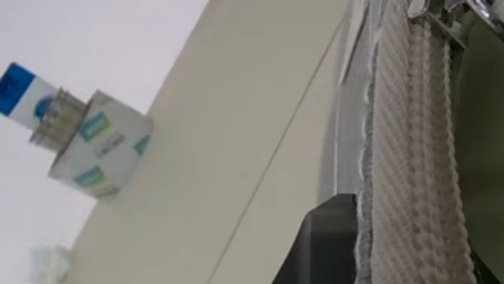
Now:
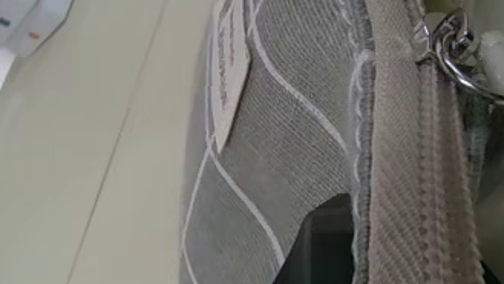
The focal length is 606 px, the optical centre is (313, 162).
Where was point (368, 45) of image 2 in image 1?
moved
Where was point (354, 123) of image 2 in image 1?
moved
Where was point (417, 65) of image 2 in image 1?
moved
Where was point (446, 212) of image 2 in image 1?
on the gripper
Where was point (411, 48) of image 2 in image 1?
moved
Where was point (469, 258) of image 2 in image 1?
on the gripper
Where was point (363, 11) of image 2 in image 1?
moved
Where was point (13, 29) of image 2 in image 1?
out of view
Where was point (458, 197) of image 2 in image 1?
on the gripper
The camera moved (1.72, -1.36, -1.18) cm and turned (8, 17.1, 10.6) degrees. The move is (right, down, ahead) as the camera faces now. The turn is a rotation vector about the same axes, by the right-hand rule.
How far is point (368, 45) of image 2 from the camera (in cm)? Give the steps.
Match in image 1: it moved, so can't triangulate
Depth ≈ 7.9 cm
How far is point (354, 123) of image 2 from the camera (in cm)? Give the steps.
Match in image 1: it moved, so can't triangulate
Depth ≈ 7.3 cm
